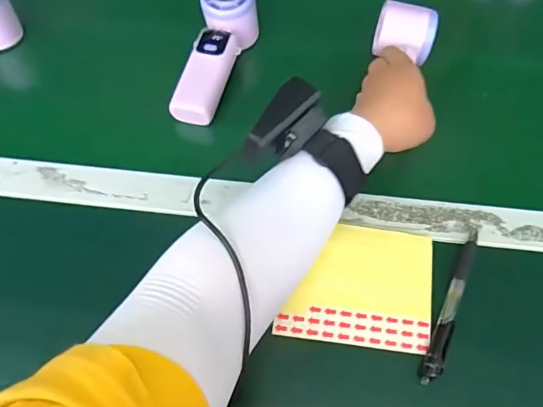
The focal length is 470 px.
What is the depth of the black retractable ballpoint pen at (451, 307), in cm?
37.4
